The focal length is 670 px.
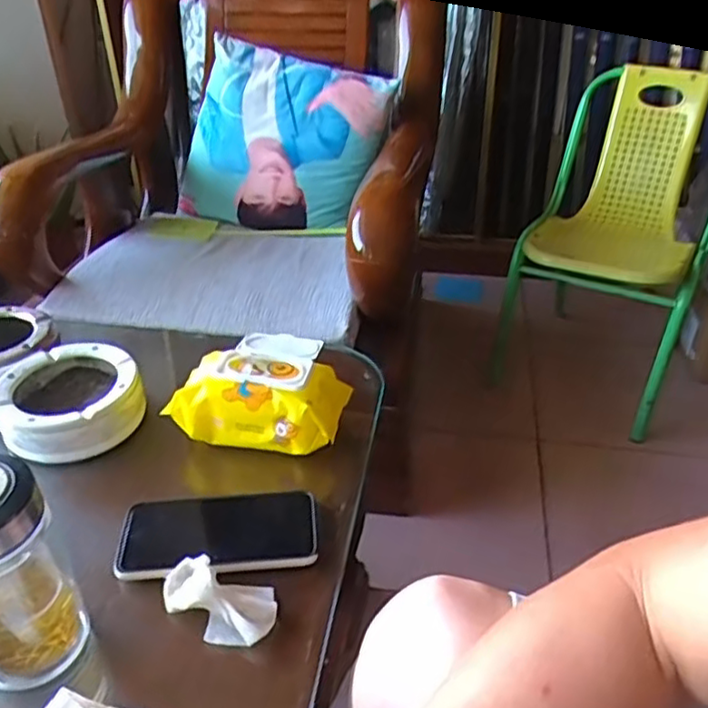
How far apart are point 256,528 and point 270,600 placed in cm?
6.9

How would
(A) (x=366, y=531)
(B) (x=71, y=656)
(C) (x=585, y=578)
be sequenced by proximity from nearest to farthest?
1. (C) (x=585, y=578)
2. (B) (x=71, y=656)
3. (A) (x=366, y=531)

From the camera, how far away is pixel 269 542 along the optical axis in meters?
0.567

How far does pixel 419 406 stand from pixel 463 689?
3.283ft

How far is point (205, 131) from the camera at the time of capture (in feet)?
4.593

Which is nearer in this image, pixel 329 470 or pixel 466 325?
pixel 329 470

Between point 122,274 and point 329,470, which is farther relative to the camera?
point 122,274

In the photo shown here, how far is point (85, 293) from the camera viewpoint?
1.126 m

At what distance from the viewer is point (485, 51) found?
5.597ft

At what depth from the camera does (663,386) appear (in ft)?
4.430

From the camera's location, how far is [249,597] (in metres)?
0.526

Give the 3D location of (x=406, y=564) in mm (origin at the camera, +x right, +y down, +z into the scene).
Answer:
(91, 366, 1163)

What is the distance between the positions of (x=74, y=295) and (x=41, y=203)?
0.514 ft

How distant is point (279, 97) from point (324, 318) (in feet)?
1.899

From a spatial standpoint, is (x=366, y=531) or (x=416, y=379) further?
(x=416, y=379)

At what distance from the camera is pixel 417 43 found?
1.376 m

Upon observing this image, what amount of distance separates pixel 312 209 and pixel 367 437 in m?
0.782

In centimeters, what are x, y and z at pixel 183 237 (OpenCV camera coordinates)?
(-34.5, -23.6, 135.3)

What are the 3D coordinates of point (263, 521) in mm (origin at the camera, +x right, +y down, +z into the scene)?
(-79, 146, 584)

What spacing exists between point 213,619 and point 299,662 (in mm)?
73

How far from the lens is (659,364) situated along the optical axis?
1.302 m

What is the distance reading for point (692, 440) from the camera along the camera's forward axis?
1325mm

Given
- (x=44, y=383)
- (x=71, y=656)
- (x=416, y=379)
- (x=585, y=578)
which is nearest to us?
(x=585, y=578)
